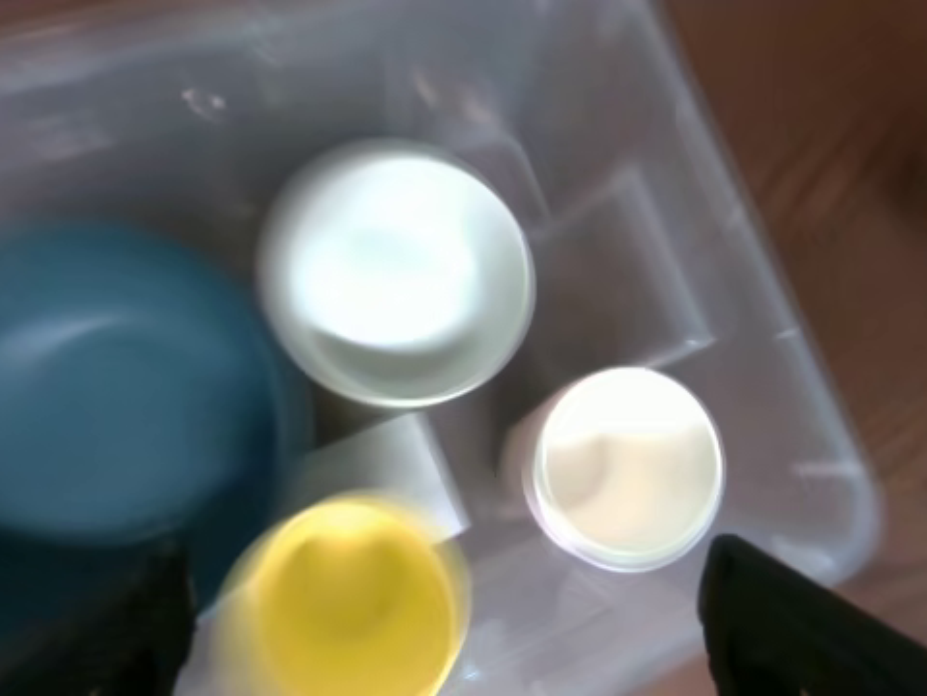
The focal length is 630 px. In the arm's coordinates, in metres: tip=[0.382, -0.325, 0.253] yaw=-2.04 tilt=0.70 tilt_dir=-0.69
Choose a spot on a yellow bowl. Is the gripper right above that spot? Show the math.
Yellow bowl: at (344, 625)
Where the gripper would land: (359, 523)
Error right in the picture ~ -0.003 m
Error up in the picture ~ -0.035 m
Picture right, in the arm's axes = (cos(yaw), sin(yaw)) = (cos(-2.04), sin(-2.04)) = (-0.452, -0.892)
Picture up, in the arm's axes = (-sin(yaw), cos(yaw)) = (0.892, -0.452)
Move = error right * picture right + error up * picture up = -0.003 * (-0.452, -0.892) + (-0.035) * (0.892, -0.452) = (-0.030, 0.018) m
New position = tip + move = (0.382, -0.325) + (-0.030, 0.018) = (0.352, -0.307) m
Distance to move = sqrt((-0.030)**2 + 0.018**2) = 0.035 m
Lined up (within 0.02 m)? 0.035 >= 0.02, so no
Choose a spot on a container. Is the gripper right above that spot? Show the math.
Container: at (147, 118)
Where the gripper would land: (359, 523)
Error right in the picture ~ -0.093 m
Error up in the picture ~ 0.160 m
Picture right, in the arm's axes = (cos(yaw), sin(yaw)) = (cos(-2.04), sin(-2.04)) = (-0.452, -0.892)
Picture up, in the arm's axes = (-sin(yaw), cos(yaw)) = (0.892, -0.452)
Move = error right * picture right + error up * picture up = -0.093 * (-0.452, -0.892) + 0.160 * (0.892, -0.452) = (0.185, 0.011) m
New position = tip + move = (0.382, -0.325) + (0.185, 0.011) = (0.567, -0.314) m
Distance to move = sqrt(0.185**2 + 0.011**2) = 0.185 m
Lined up (within 0.02 m)? 0.185 >= 0.02, so no
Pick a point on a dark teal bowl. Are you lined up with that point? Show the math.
Dark teal bowl: at (78, 416)
Where the gripper would land: (359, 523)
Error right in the picture ~ -0.127 m
Error up in the picture ~ 0.043 m
Picture right, in the arm's axes = (cos(yaw), sin(yaw)) = (cos(-2.04), sin(-2.04)) = (-0.452, -0.892)
Picture up, in the arm's axes = (-sin(yaw), cos(yaw)) = (0.892, -0.452)
Move = error right * picture right + error up * picture up = -0.127 * (-0.452, -0.892) + 0.043 * (0.892, -0.452) = (0.096, 0.094) m
New position = tip + move = (0.382, -0.325) + (0.096, 0.094) = (0.478, -0.231) m
Distance to move = sqrt(0.096**2 + 0.094**2) = 0.134 m
Lined up (within 0.02 m)? 0.134 >= 0.02, so no
